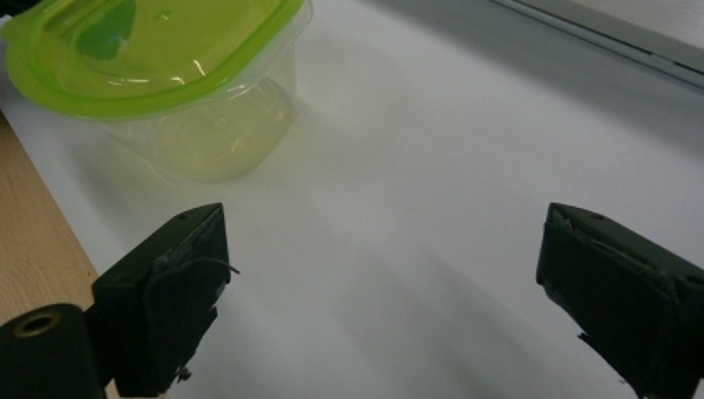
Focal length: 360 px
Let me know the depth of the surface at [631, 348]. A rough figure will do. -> about 7 cm
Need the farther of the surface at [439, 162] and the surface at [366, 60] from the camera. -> the surface at [366, 60]
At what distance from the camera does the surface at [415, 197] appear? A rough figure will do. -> about 15 cm
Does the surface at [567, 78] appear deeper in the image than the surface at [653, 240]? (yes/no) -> yes
